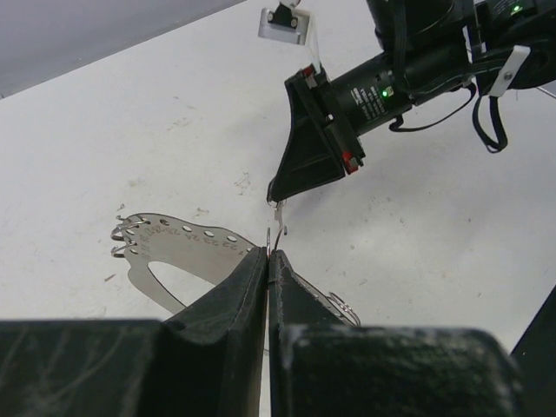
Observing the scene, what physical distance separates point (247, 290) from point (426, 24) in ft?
0.862

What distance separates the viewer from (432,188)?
19.79 inches

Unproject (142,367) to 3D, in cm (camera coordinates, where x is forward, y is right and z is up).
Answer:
(3.3, -1.2, -1.4)

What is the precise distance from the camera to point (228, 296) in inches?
3.67

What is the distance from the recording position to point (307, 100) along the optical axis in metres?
0.320

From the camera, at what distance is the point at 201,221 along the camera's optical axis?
1.487ft

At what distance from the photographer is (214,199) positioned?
473mm

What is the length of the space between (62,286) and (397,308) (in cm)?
36.0

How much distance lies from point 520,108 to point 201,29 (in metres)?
0.569

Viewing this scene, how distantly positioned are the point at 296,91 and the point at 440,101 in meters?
0.388

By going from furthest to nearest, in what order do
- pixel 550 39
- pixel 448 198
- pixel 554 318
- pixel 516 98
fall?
pixel 516 98 > pixel 448 198 > pixel 554 318 > pixel 550 39

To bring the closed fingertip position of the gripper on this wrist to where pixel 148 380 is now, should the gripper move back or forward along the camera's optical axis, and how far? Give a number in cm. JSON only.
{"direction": "back", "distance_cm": 11.5}

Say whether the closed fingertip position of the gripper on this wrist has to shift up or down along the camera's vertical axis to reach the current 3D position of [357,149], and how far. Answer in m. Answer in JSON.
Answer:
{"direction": "up", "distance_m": 0.070}

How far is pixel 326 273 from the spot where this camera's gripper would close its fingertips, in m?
0.286

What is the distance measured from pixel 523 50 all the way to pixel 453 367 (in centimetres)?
30.0

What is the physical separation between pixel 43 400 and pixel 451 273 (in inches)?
18.21

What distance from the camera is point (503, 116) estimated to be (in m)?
0.597

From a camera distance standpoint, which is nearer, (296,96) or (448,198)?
(296,96)

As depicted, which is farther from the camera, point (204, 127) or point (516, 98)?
point (516, 98)

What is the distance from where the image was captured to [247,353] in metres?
0.078

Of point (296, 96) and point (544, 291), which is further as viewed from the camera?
point (544, 291)

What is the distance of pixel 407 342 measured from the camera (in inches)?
1.25

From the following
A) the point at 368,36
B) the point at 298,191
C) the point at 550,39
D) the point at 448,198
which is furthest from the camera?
the point at 368,36

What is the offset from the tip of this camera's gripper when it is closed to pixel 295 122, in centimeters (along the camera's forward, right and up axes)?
(18.8, 1.9, 9.5)

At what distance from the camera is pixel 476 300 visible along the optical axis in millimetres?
415

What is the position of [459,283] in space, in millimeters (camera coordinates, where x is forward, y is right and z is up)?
(426, 207, -86)

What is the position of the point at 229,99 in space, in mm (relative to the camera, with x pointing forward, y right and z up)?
(582, -74, 168)
